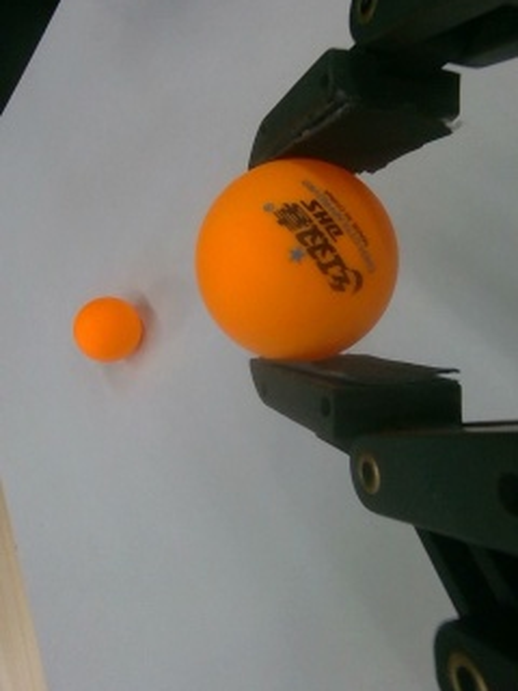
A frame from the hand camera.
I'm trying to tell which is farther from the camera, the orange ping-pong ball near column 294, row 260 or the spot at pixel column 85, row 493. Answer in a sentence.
Of the orange ping-pong ball near column 294, row 260 and the spot at pixel column 85, row 493, the one with the larger depth is the spot at pixel column 85, row 493.

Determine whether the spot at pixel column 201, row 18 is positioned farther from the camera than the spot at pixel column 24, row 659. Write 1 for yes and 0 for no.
0

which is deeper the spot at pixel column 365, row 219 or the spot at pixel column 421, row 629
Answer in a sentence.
From the camera's viewpoint, the farther of the spot at pixel column 365, row 219 and the spot at pixel column 421, row 629 is the spot at pixel column 421, row 629.

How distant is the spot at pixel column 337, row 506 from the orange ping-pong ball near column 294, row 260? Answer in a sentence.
The actual distance between the orange ping-pong ball near column 294, row 260 and the spot at pixel column 337, row 506 is close to 16.3cm.

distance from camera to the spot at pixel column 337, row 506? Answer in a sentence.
Looking through the camera, the spot at pixel column 337, row 506 is about 20.6cm away.

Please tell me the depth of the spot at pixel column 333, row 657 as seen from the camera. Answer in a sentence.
Looking through the camera, the spot at pixel column 333, row 657 is about 19.9cm away.

